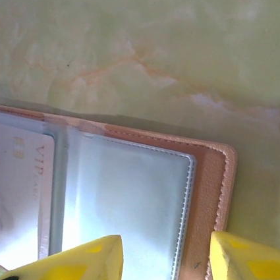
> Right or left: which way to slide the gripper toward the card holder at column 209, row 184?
Right.
